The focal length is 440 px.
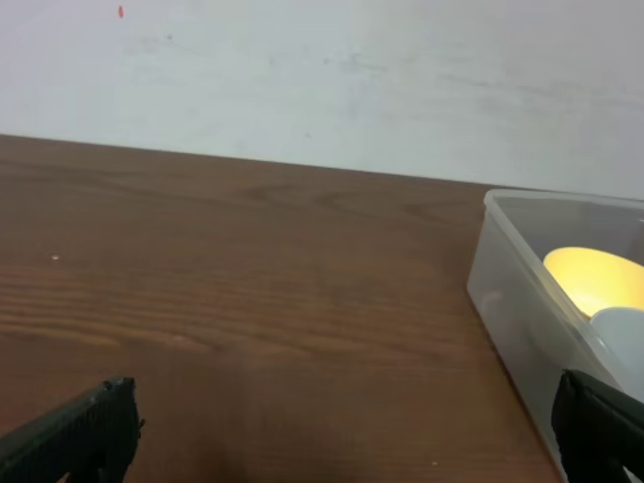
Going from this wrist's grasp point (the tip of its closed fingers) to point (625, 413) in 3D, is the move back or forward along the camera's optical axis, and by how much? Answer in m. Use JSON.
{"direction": "back", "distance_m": 0.024}

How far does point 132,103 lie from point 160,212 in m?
0.189

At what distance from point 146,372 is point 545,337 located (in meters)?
0.262

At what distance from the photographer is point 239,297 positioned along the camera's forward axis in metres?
0.368

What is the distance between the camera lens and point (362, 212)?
52.0 cm

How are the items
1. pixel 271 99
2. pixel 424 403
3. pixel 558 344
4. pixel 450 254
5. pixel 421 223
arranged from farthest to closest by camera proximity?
pixel 271 99
pixel 421 223
pixel 450 254
pixel 424 403
pixel 558 344

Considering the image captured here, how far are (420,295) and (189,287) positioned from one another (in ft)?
0.669

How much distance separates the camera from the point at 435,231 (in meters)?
0.504

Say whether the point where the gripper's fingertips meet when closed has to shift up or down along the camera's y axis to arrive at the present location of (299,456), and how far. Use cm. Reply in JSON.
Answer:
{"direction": "down", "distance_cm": 9.3}

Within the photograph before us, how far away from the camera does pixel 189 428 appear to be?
263 mm

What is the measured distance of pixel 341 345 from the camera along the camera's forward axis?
335 mm

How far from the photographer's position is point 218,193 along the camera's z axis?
0.514 m

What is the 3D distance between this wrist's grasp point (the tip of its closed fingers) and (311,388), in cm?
21.5

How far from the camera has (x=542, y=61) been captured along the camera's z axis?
0.536 m

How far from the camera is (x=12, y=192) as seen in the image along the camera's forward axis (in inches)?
18.20

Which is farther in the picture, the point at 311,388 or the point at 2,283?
the point at 2,283

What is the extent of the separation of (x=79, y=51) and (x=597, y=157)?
0.696 metres

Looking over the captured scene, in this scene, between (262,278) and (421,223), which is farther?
(421,223)

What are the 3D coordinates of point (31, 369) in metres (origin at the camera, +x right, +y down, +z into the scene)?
(-0.188, 0.083, 0.286)

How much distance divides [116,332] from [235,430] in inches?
4.78

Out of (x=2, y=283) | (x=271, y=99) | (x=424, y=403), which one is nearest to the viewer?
(x=424, y=403)

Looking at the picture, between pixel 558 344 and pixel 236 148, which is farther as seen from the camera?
pixel 236 148

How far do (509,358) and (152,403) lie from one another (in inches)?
9.96

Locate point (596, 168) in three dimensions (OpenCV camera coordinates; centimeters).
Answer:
(39.8, -10.6, 61.4)

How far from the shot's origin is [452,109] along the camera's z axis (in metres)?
0.569

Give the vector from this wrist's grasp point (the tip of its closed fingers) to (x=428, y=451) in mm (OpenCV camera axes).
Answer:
(64, 97, 174)

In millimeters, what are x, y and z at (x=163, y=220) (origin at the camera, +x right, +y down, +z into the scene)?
(-163, -21, 453)
